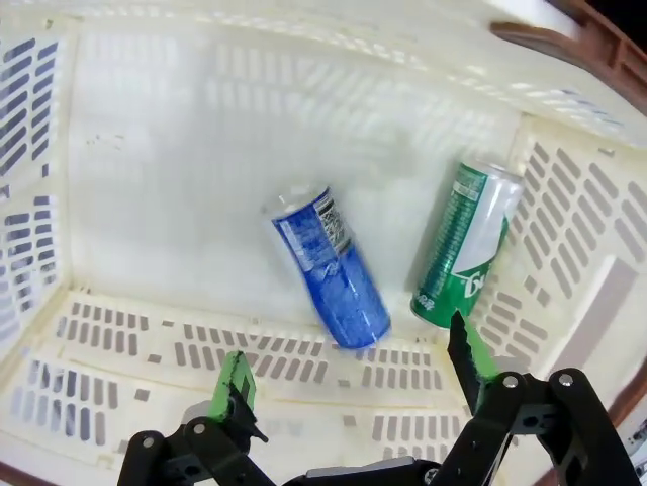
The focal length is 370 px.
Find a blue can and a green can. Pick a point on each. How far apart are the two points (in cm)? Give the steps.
Blue can: pixel (329, 265), depth ≈ 25.3 cm
Green can: pixel (467, 246), depth ≈ 25.6 cm
Difference in the image plane ≈ 10.3 cm
Depth difference = 25.6 − 25.3 = 0.3 cm
Straight-line distance = √(difference in the image plane² + depth difference²) = √(10.3² + 0.3²) = 10.3 cm
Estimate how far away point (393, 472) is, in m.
0.072
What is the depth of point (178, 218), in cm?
27.1
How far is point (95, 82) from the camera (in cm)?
21.4
